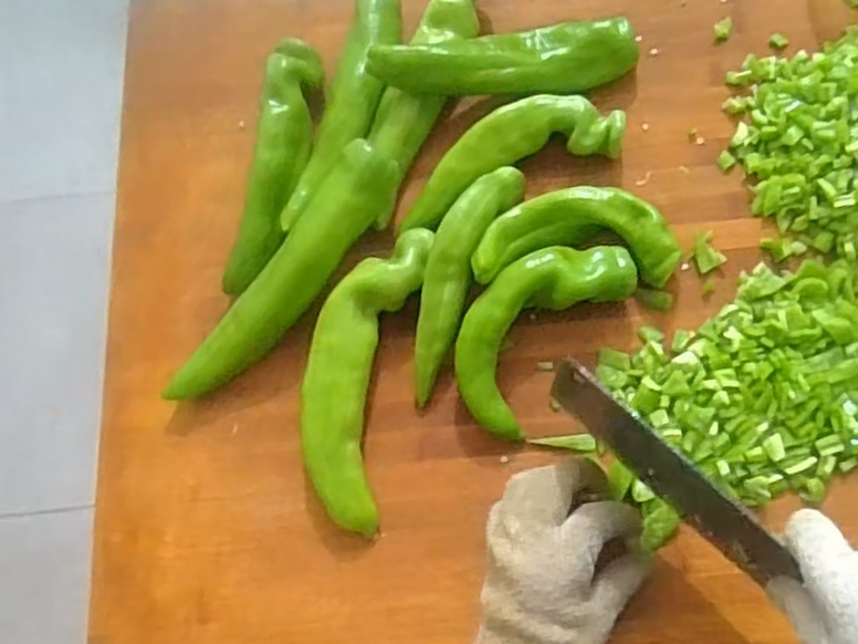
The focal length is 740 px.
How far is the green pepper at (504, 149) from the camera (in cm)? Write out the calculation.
Opposite edges: (408, 209), (625, 125)
True size ≈ 16.5 cm
Apparent size = √((625 - 408)² + (209 - 125)²) = 233 px
Depth = focal length × true size / apparent size = 740 × 16.5 / 233 = 52.4 cm
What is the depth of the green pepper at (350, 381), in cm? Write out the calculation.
Opposite edges: (402, 234), (344, 530)
True size ≈ 20.0 cm
Apparent size = √((402 - 344)² + (530 - 234)²) = 302 px
Depth = focal length × true size / apparent size = 740 × 20.0 / 302 = 49.0 cm
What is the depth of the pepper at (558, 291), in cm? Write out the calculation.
Opposite edges: (619, 245), (481, 427)
True size ≈ 15.1 cm
Apparent size = √((619 - 481)² + (427 - 245)²) = 228 px
Depth = focal length × true size / apparent size = 740 × 15.1 / 228 = 49.0 cm
